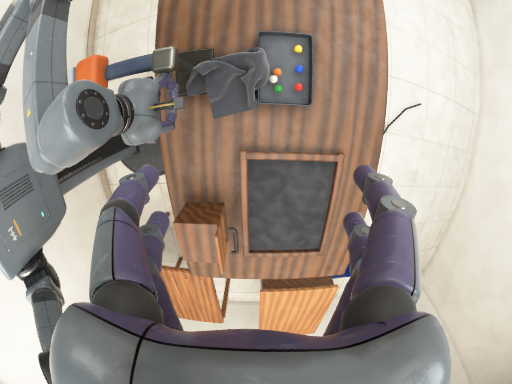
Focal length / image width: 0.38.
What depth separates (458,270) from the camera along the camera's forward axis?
1327 millimetres

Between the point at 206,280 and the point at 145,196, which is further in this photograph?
the point at 206,280

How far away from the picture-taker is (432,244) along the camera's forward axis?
5.814ft

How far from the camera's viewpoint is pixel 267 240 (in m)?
0.67

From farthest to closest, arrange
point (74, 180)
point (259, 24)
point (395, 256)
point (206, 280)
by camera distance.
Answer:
point (206, 280) > point (74, 180) > point (259, 24) > point (395, 256)

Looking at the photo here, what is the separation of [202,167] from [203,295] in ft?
2.85

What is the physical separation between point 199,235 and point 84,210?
1381mm

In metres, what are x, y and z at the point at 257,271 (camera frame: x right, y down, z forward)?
(0.006, 0.325, 0.753)

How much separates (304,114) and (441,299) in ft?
10.06

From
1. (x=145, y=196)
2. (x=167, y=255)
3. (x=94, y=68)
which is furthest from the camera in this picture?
(x=167, y=255)

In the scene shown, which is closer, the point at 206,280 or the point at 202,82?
the point at 202,82

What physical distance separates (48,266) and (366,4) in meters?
1.21

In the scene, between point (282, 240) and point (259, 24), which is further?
point (282, 240)

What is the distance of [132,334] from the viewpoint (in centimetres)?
2.5

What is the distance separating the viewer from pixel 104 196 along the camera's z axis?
1.41 m

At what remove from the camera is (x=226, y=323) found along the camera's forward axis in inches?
71.90

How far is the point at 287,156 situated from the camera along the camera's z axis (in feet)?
1.70

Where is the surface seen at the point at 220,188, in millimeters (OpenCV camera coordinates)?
(-109, -11, 592)

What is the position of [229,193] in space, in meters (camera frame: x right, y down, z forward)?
(-0.082, 0.005, 0.599)

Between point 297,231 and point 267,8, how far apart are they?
699 mm

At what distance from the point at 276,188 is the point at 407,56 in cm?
159.1

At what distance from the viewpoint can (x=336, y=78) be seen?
441mm

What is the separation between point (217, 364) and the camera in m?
0.02
